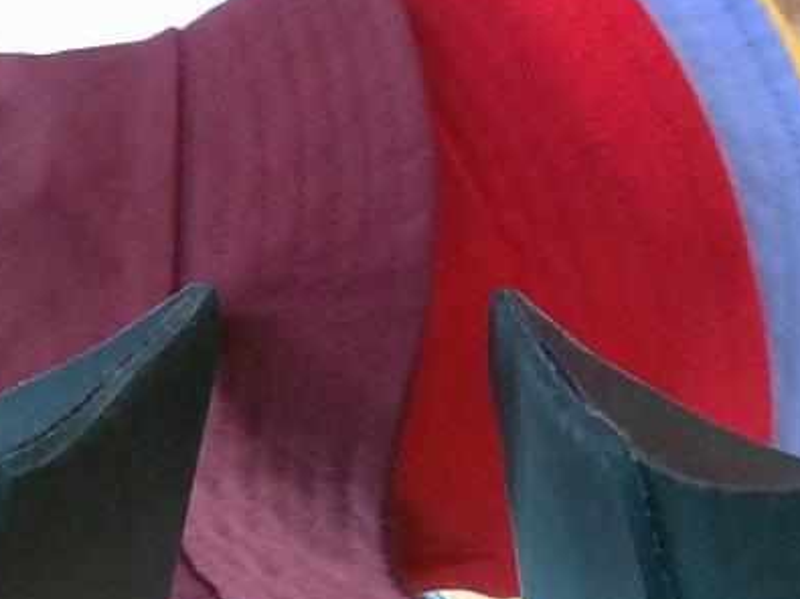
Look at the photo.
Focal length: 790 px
Query: how far do I still have to push forward to be even with the maroon hat at (29, 199)
Result: 2.9 cm.
Query: How far across, left or right, is the maroon hat at (29, 199) from the jaws?
[1] right by 7.1 cm [2] left by 7.1 cm
Result: 2
